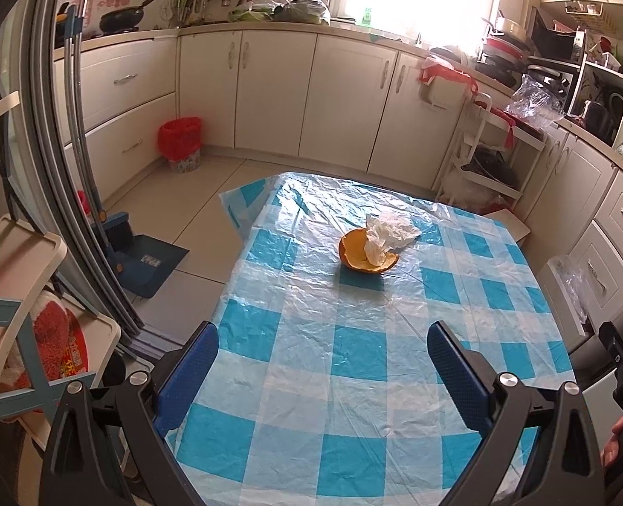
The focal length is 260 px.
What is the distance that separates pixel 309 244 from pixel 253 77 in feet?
3.715

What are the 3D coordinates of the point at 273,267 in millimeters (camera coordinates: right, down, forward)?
(-44, 17, 300)

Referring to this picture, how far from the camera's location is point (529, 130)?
28.51 inches

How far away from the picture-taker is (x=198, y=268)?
32.13 inches

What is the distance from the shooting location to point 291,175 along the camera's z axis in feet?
1.462

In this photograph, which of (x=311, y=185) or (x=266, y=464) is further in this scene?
(x=311, y=185)

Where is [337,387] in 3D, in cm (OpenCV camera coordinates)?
(2.2, 11.9, 21.1)

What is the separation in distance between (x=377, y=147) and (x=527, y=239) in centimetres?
85.0

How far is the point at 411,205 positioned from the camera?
17.65 inches

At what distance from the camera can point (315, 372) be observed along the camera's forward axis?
218 millimetres

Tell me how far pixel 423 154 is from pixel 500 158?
0.400 meters

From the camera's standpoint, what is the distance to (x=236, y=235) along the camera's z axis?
0.951 meters

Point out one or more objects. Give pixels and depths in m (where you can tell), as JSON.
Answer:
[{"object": "high chair", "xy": [20, 314]}, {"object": "crumpled white tissue", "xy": [387, 233], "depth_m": 0.340}, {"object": "blue-and-white checked table", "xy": [357, 356], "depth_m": 0.236}, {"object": "orange peel", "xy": [363, 257], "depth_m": 0.309}, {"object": "red-lined trash bin", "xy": [180, 144], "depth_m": 1.098}]

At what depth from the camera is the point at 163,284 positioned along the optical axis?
2.441 feet

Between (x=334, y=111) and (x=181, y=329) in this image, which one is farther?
(x=334, y=111)

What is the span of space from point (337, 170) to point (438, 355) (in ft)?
4.319

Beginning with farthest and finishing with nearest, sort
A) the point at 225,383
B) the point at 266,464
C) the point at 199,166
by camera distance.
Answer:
1. the point at 199,166
2. the point at 225,383
3. the point at 266,464

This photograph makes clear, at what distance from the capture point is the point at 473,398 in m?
0.065
